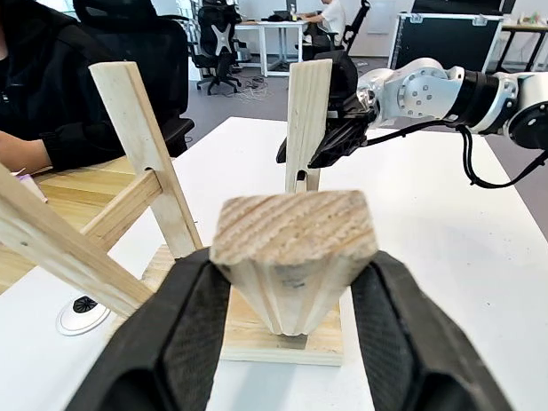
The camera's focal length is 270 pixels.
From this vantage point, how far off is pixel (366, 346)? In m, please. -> 0.076 m
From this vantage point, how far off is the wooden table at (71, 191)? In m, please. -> 0.562 m
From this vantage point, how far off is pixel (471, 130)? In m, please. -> 0.334 m
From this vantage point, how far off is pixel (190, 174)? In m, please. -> 0.568 m
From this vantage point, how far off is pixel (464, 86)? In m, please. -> 0.307 m
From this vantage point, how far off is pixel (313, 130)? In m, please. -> 0.264 m
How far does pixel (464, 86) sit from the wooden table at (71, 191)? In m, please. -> 0.681 m
